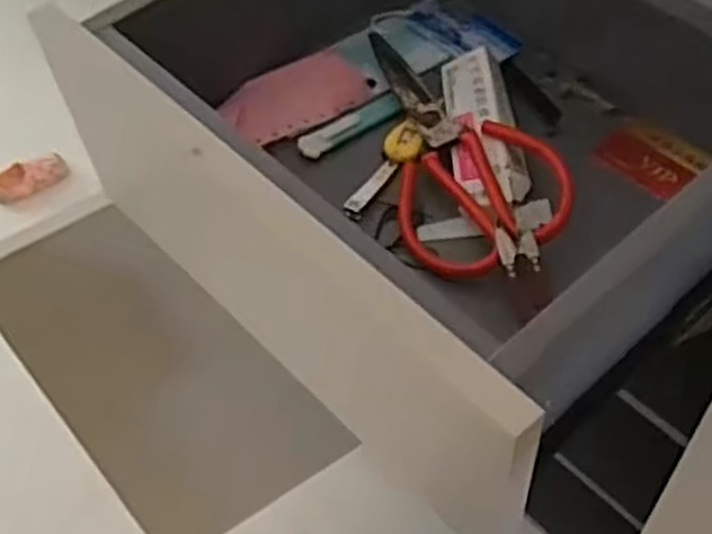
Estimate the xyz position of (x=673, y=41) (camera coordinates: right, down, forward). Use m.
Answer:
(0.220, -0.155, 0.605)

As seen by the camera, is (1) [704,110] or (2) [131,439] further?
(2) [131,439]

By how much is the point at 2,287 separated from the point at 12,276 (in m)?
0.012

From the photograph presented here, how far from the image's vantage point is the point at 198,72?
31.55 inches

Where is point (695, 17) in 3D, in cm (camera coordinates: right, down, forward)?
(19.5, -14.2, 50.1)

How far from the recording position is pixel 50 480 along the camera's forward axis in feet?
5.195

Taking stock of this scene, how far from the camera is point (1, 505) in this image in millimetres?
1542

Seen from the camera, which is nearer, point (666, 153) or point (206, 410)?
point (666, 153)

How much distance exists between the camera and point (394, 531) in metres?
0.872

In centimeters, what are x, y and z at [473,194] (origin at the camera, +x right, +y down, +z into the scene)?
(7.7, -4.7, 57.1)

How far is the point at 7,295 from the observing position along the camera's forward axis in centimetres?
70.9

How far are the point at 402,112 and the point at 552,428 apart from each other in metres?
0.261

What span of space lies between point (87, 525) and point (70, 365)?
0.924 meters

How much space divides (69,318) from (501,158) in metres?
0.391

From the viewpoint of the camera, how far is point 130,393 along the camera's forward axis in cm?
79.4

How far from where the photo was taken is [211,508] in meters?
0.818

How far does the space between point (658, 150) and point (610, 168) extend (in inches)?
1.58

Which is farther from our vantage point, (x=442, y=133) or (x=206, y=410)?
(x=206, y=410)

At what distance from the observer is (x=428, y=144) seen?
0.598 m

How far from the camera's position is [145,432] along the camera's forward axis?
0.803 m

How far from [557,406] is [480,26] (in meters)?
0.344
